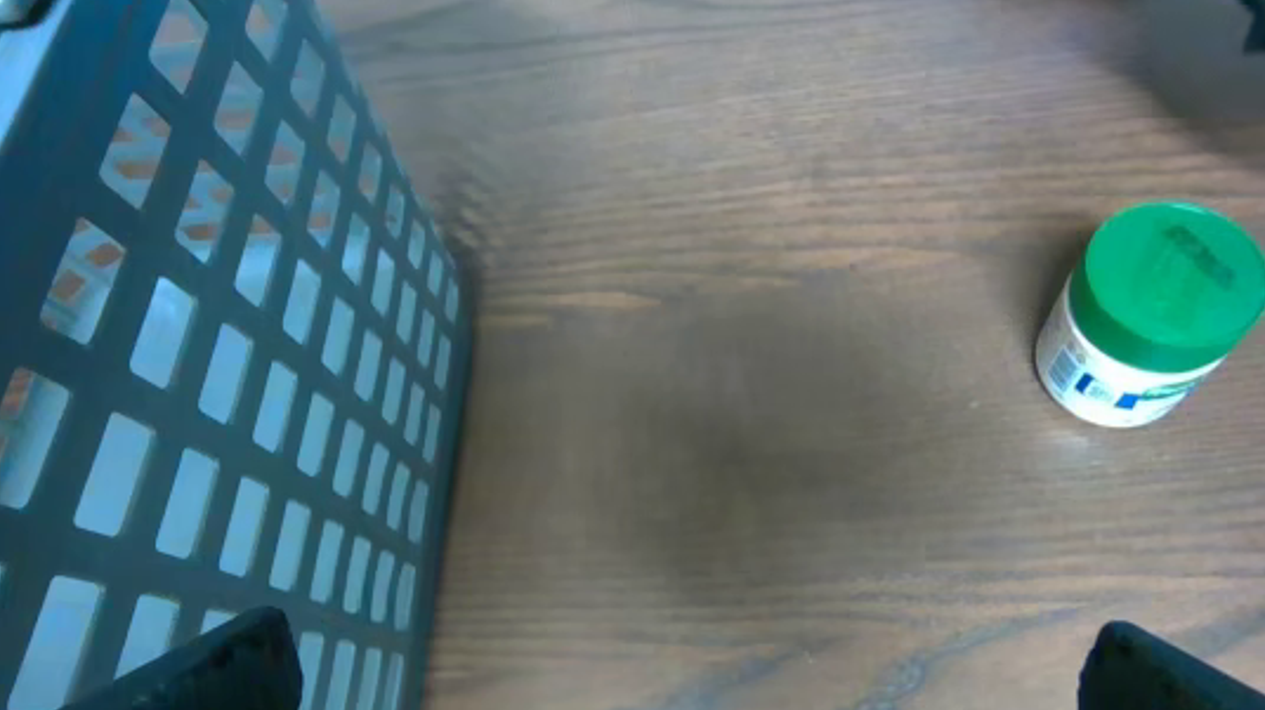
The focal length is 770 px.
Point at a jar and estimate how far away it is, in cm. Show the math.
Position in the image: (1162, 300)
Opposite edges: (1062, 405), (1226, 220)
Apparent size = sqrt((1226 - 1062)^2 + (405 - 220)^2) = 247 px
Real size: about 9.9 cm
Distance = focal length * real size / apparent size = 770 * 9.9 / 247 = 30.9 cm
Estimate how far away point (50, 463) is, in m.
0.151
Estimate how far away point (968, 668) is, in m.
0.322
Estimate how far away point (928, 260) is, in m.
0.403
